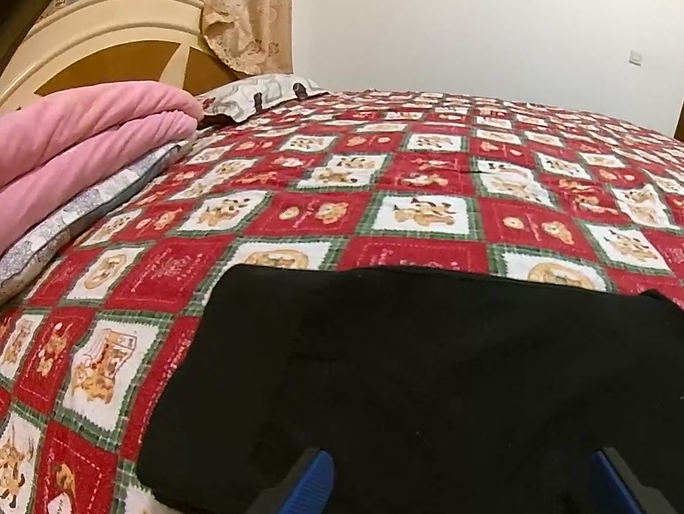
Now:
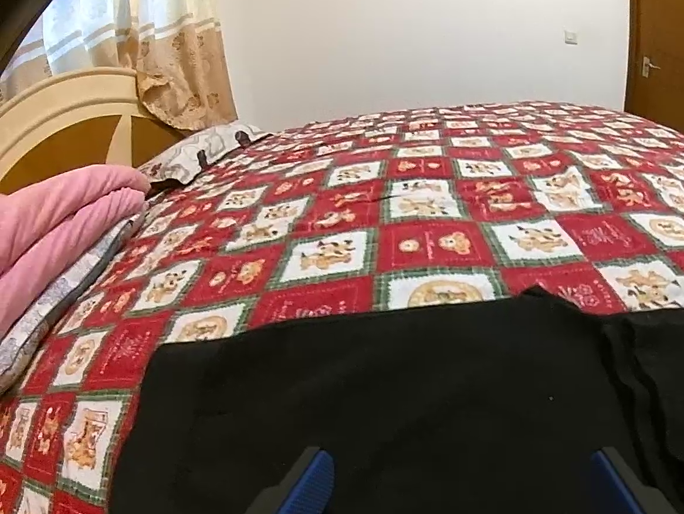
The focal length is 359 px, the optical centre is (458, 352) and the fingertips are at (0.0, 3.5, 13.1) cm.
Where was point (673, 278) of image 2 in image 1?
out of view
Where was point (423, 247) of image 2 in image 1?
[528, 227]
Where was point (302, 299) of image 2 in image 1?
[404, 250]
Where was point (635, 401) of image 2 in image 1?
out of view
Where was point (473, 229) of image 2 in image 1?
[570, 223]
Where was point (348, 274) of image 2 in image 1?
[454, 236]
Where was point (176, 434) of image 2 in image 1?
[258, 378]
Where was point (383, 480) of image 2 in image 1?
[540, 461]
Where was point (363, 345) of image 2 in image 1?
[510, 311]
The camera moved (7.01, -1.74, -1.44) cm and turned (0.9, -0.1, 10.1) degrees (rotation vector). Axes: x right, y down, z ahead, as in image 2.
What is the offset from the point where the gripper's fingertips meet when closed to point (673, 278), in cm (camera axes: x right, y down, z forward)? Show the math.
In image 1: out of view, so can't triangulate
Depth ≈ 26.5 cm
Right of the camera ≈ 18.5 cm
Down from the camera ≈ -6.4 cm
From the fingertips = (right, down, depth) - fingertips = (18.5, -6.4, 26.5) - (0.0, 3.5, 13.1) = (18.5, -9.9, 13.4) cm
Between the fingers? no
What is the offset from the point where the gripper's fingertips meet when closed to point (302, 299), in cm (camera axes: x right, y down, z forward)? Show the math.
In image 1: (404, 250)
Lens distortion: too large to triangulate
Depth ≈ 24.9 cm
Right of the camera ≈ -11.7 cm
Down from the camera ≈ -4.0 cm
From the fingertips = (right, down, depth) - fingertips = (-11.7, -4.0, 24.9) - (0.0, 3.5, 13.1) = (-11.7, -7.5, 11.8) cm
Between the fingers? no
